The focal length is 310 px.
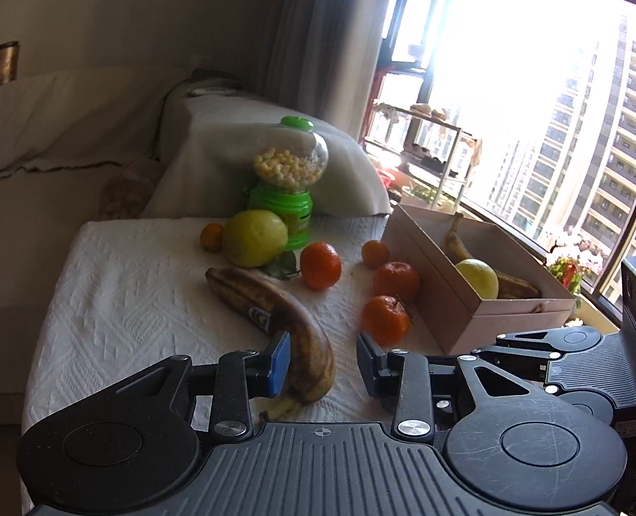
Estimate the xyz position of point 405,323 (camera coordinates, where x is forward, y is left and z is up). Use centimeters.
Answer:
(24.9, -7.3, -5.5)

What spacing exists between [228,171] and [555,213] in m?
2.23

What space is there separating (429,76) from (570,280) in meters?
1.96

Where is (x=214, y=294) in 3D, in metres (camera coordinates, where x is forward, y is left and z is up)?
(0.266, 0.092, -0.032)

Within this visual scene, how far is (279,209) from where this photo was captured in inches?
13.30

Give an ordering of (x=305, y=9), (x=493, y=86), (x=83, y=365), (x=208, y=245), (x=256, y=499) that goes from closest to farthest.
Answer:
(x=256, y=499), (x=83, y=365), (x=208, y=245), (x=305, y=9), (x=493, y=86)

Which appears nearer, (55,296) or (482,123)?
(55,296)

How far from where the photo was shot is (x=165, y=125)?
656 millimetres

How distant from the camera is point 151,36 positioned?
0.76 metres

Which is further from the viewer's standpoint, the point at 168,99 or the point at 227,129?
the point at 168,99

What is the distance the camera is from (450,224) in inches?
16.35

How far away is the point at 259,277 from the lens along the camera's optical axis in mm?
250

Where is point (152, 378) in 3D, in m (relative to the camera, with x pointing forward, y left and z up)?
(0.077, 0.049, -0.035)

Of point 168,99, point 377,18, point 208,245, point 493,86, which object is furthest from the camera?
point 493,86

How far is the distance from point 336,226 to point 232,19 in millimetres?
998

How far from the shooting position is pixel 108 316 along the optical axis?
0.21 metres

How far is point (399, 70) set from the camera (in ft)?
8.13

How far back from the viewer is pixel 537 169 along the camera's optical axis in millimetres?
1785

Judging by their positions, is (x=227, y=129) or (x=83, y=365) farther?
(x=227, y=129)

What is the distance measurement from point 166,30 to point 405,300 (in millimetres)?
1141

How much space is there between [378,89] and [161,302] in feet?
10.63

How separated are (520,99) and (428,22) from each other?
1.09m

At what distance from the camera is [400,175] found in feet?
8.17
